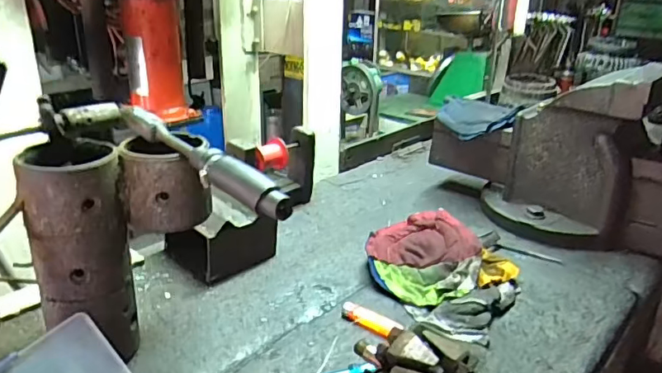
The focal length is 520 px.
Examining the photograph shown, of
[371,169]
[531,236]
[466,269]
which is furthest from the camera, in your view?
[371,169]

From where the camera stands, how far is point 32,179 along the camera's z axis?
1.528ft

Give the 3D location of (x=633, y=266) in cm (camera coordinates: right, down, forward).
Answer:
(45.7, 12.2, 79.1)

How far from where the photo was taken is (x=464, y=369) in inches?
17.83

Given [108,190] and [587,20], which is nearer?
[108,190]

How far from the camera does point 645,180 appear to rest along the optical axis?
790 millimetres

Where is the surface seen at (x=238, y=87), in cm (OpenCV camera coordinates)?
(-24.4, -26.0, 137.7)

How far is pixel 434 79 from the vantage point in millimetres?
1814

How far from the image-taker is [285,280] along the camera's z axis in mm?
732

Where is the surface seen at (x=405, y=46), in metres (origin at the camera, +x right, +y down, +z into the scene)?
(0.307, -0.575, 2.151)

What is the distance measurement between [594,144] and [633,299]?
234 mm

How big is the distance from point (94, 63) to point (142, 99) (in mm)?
103

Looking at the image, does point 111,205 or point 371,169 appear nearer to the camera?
point 111,205

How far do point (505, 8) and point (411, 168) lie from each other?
0.427m

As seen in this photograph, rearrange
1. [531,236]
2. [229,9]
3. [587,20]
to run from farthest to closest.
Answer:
[587,20] > [229,9] > [531,236]

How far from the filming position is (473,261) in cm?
71.8

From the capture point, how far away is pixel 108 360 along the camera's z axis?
0.509 meters

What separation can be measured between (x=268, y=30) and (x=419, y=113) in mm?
650

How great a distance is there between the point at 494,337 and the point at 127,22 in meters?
0.814

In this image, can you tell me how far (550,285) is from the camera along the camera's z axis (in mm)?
745

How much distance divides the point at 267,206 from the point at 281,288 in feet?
1.057

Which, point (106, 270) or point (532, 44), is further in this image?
point (532, 44)

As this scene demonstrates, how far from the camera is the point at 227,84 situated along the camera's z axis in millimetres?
1362
